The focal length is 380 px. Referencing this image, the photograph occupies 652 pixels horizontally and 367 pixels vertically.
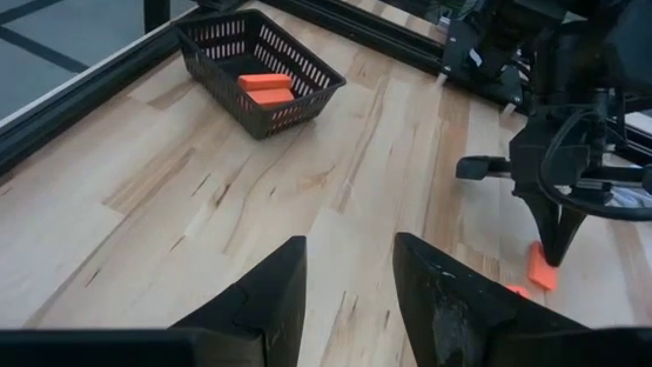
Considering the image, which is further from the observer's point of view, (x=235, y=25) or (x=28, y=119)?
(x=235, y=25)

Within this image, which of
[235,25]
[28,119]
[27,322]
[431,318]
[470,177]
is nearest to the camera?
[431,318]

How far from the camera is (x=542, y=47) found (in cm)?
33.8

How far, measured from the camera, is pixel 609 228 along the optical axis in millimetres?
441

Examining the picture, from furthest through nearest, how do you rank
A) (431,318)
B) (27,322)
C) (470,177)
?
(470,177) → (27,322) → (431,318)

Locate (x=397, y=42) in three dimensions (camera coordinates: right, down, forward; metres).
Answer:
(0.108, -0.212, 0.577)

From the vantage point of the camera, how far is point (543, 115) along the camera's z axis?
32.4cm

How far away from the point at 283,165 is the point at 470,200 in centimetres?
20.2

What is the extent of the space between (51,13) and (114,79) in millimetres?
1997

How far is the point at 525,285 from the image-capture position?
0.351 metres

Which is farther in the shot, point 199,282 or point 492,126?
point 492,126

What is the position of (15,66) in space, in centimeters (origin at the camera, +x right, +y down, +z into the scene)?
(-128.1, -48.3, 153.7)

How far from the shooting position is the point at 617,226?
44.9 centimetres

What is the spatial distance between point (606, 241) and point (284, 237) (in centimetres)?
36.4

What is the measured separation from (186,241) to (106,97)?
0.177 meters

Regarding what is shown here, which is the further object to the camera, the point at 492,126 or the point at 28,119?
the point at 492,126

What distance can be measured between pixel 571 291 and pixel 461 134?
0.215 metres

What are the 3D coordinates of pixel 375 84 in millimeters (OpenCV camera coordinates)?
(66, -132, 511)

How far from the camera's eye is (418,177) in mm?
410

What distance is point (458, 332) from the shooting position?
2.69 inches

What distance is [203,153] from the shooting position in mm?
349

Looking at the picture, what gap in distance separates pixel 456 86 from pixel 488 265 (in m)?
0.309

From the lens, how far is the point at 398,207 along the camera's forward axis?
372mm
